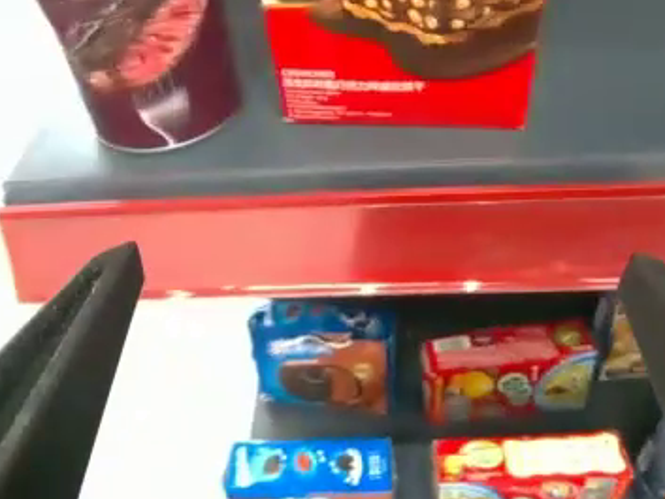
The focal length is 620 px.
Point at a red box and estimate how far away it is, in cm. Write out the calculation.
Pixel: (517, 479)
Endpoints: (438, 485), (632, 475)
Apparent size = sqrt((632 - 438)**2 + (485 - 475)**2) = 194 px
True size ~ 14.1 cm
Depth = focal length * true size / apparent size = 620 * 14.1 / 194 = 45.1 cm
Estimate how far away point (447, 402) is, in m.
0.541
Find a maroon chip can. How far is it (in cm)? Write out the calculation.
Pixel: (132, 8)
Endpoints: (68, 58), (227, 30)
Apparent size = sqrt((227 - 68)**2 + (58 - 30)**2) = 161 px
True size ~ 5.6 cm
Depth = focal length * true size / apparent size = 620 * 5.6 / 161 = 21.6 cm
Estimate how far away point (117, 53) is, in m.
0.209
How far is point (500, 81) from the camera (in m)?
0.211
